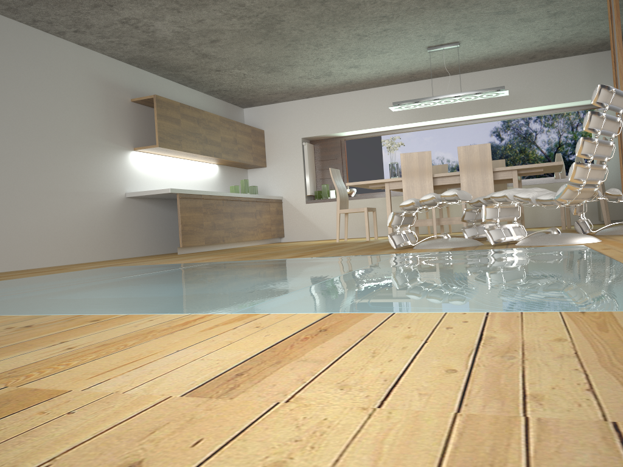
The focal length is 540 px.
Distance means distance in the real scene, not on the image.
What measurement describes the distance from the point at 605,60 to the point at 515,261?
657cm

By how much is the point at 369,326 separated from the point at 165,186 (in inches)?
261

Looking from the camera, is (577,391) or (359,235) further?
(359,235)

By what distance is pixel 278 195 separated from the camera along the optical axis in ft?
31.2

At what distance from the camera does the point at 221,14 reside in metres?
5.49

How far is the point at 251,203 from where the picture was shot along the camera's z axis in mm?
8376

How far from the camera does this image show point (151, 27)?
225 inches

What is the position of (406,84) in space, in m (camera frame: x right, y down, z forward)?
(1.53, -2.13, 8.68)

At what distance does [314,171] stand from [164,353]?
8.63m

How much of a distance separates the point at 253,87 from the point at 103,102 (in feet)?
8.55

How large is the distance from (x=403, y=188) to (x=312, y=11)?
2231 millimetres

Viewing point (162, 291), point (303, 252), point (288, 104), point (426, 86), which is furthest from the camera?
point (288, 104)

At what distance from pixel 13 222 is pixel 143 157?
2139mm

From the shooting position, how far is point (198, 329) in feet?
4.11

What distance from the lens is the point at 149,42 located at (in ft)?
20.2

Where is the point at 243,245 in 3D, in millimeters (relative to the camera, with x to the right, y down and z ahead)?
(-1029, 425, 8183)

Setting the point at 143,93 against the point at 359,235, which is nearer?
the point at 143,93

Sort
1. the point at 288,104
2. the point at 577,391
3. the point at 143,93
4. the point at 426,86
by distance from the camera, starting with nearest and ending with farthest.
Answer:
the point at 577,391 → the point at 143,93 → the point at 426,86 → the point at 288,104

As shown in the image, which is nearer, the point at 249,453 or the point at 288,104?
the point at 249,453

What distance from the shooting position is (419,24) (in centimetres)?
613

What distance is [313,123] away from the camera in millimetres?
9258

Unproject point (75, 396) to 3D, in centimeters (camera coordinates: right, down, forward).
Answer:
(-34, 26, 77)

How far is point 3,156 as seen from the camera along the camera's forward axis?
16.7ft
